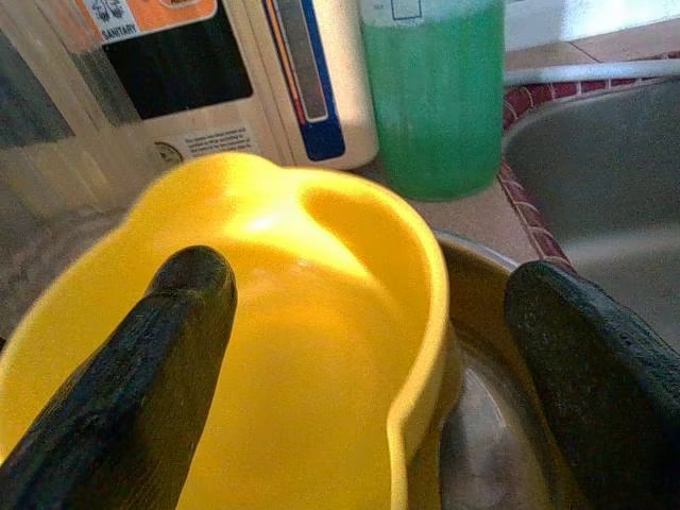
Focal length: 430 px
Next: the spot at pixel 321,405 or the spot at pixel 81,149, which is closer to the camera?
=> The spot at pixel 321,405.
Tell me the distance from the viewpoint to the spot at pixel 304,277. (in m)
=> ~0.152 metres.
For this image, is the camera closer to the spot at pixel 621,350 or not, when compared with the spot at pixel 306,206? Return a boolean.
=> True
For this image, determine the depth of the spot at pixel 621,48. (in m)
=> ~0.312 metres.
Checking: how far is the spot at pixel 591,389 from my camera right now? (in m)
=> ~0.071 metres.
